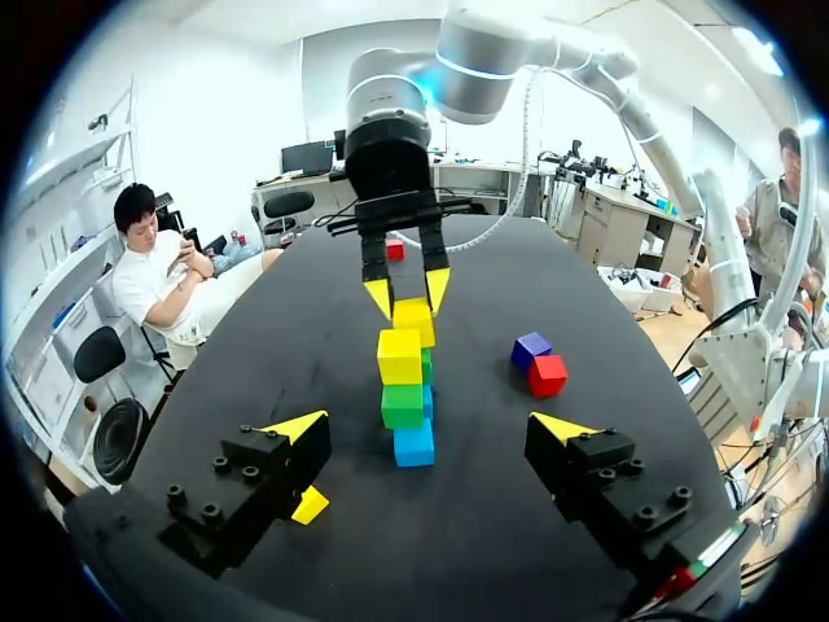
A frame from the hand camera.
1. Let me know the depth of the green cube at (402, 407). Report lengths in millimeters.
186mm
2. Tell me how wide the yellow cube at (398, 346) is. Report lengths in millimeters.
30mm
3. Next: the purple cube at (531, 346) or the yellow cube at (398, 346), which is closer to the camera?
the yellow cube
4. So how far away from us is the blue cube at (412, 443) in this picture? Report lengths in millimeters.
192mm
